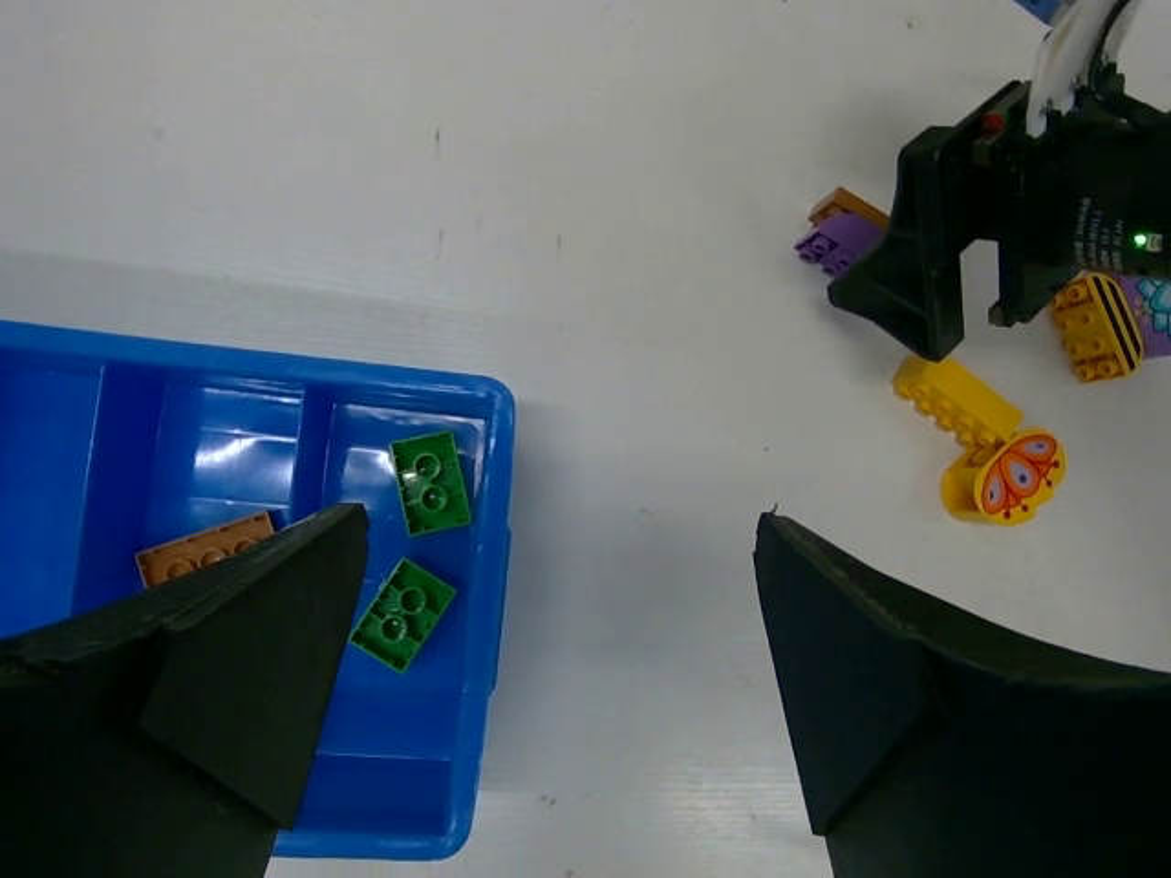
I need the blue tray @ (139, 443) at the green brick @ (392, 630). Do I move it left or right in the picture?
right
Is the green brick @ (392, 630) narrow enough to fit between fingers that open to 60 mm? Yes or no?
yes
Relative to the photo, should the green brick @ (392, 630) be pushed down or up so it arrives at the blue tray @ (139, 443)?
up
